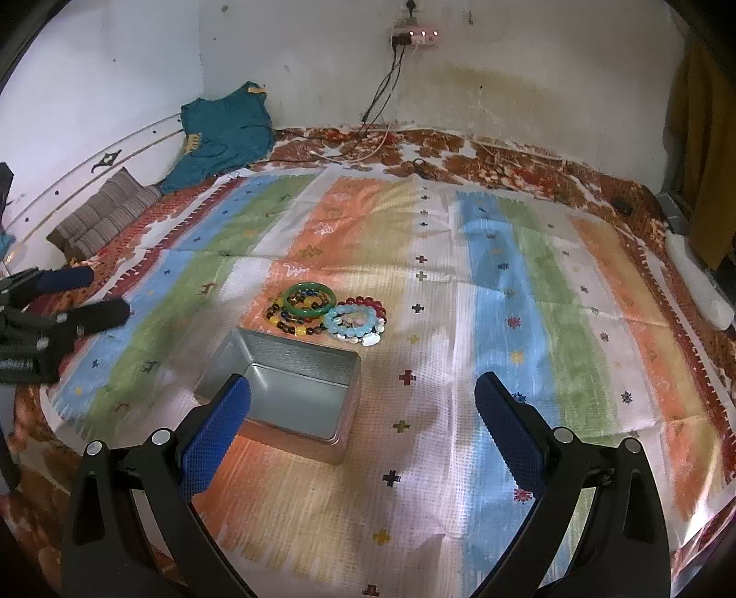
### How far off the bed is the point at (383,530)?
Roughly 15 millimetres

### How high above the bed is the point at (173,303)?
Roughly 0 millimetres

